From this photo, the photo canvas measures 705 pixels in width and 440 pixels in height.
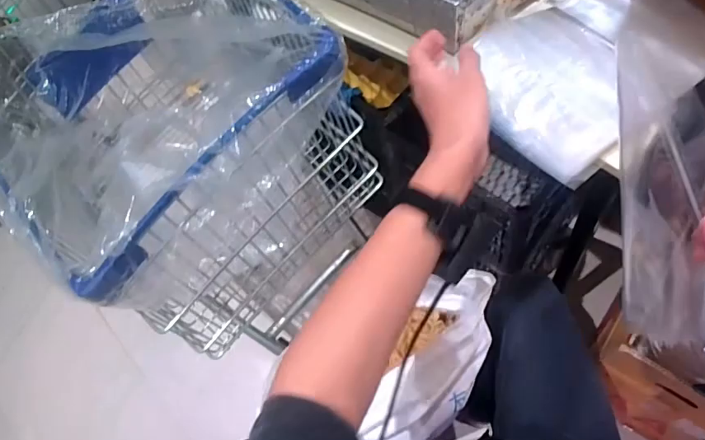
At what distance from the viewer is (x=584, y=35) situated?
22.97 inches

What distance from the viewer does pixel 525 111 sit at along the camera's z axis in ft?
1.82

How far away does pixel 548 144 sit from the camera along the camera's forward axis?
53.3cm

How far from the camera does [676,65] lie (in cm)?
54.9

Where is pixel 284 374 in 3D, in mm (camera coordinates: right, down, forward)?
(-53, 113, 365)

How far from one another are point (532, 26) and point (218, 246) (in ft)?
1.57

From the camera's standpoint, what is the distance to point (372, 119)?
926 mm

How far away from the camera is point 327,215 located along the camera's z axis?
29.22 inches

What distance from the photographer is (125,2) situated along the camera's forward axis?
2.098 ft

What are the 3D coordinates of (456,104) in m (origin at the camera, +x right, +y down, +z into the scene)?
(0.085, -0.100, 0.420)

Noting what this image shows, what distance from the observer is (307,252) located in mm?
754

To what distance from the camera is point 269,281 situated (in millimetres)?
737

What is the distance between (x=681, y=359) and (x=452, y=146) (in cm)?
64.4

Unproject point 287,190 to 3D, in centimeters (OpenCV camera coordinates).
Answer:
(-8.0, -3.7, 61.9)
